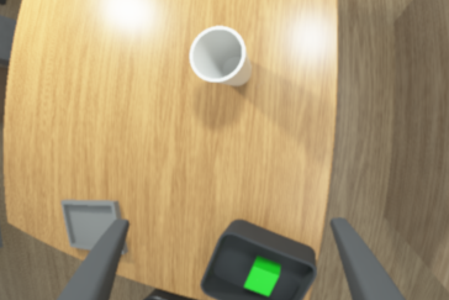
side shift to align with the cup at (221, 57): 1 cm to the left
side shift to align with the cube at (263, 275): 5 cm to the right
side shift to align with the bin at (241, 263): 2 cm to the right
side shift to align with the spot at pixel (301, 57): 11 cm to the right
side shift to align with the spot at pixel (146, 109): 15 cm to the left
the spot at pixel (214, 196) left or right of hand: Left
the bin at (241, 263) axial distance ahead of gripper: 19 cm
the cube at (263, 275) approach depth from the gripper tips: 15 cm
